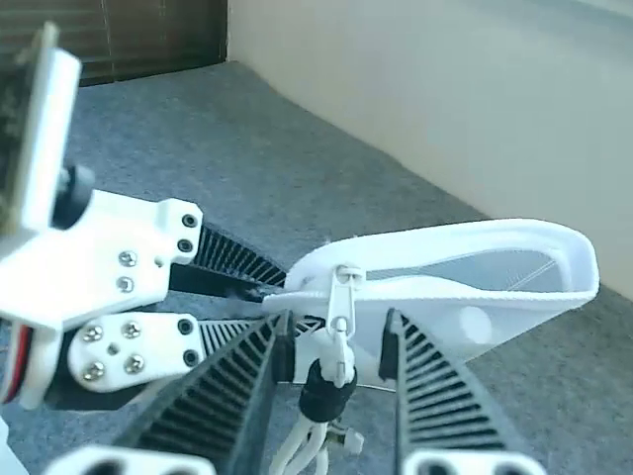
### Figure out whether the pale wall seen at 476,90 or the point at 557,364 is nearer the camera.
The point at 557,364.

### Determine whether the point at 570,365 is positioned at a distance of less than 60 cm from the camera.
Yes.

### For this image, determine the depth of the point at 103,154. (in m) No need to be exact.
0.49 m.

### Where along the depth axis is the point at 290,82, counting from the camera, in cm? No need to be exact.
68 cm.

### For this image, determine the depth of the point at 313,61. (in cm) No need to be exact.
63 cm.

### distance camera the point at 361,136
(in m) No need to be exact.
0.63 m.

